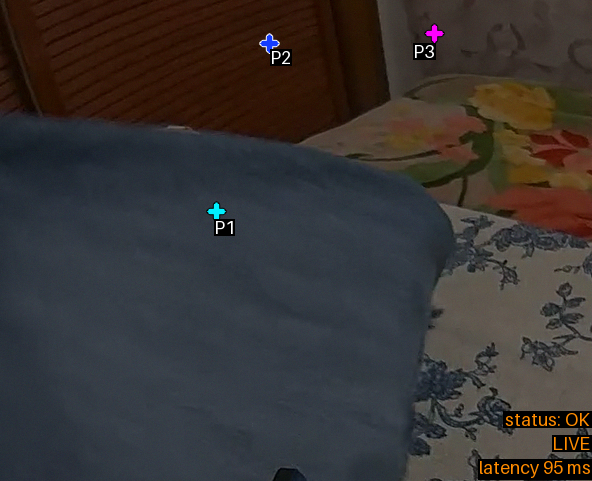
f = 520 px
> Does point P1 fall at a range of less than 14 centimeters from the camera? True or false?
false
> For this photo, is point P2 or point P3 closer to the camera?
point P2
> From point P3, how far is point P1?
209.6 centimeters
